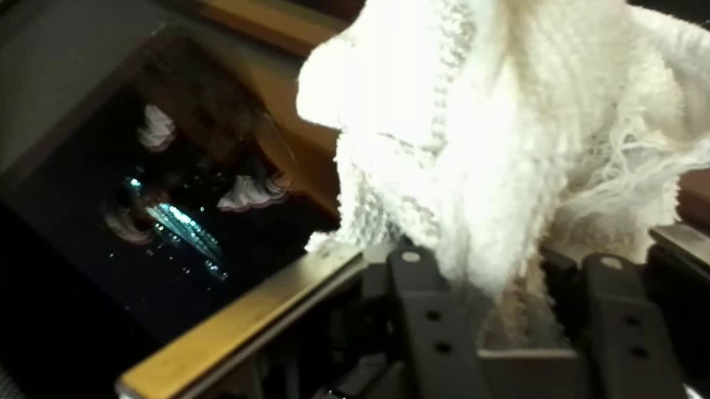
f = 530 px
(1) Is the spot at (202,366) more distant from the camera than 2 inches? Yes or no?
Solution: Yes
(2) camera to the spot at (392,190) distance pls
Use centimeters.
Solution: 13.2 centimeters from the camera.
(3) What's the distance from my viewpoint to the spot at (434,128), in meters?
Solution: Depth: 0.126 meters.
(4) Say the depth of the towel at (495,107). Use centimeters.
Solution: 11.9 centimeters or so.
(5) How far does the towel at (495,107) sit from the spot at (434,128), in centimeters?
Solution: Best guess: 1.5 centimeters.
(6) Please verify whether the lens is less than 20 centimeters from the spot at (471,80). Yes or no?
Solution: Yes
